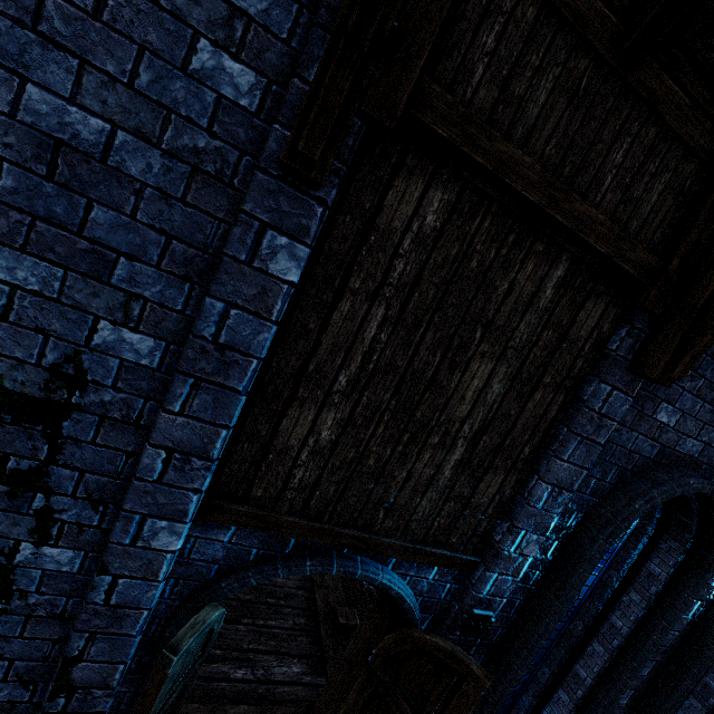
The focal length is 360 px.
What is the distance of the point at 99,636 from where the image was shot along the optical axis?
95.3 inches

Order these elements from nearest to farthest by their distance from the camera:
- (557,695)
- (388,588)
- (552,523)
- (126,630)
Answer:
(126,630), (388,588), (552,523), (557,695)

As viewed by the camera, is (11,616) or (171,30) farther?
(11,616)

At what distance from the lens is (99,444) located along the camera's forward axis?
2133 mm

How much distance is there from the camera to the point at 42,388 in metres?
1.97

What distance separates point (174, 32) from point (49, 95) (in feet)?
2.11

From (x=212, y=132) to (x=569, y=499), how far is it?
3.86 m

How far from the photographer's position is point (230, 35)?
5.72ft

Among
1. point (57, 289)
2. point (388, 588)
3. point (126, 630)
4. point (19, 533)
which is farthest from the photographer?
point (388, 588)

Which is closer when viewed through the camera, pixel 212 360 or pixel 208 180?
pixel 208 180

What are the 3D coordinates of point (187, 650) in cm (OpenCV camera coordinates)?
(-110, 191, 232)

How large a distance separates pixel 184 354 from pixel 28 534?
1.50m

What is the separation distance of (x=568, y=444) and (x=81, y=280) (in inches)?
142

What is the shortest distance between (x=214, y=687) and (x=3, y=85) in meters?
5.78

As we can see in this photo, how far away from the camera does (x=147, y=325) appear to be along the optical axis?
6.61ft

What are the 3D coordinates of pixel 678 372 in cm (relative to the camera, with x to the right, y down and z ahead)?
(238, 11, 264)

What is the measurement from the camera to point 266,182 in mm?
1901

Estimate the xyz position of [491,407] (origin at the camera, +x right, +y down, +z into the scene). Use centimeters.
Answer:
(108, 41, 288)

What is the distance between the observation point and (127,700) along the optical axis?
2832mm

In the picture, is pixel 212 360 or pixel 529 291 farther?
pixel 529 291

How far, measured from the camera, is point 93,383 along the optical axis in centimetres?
203

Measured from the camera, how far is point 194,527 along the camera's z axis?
101 inches

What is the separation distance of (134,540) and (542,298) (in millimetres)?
3291
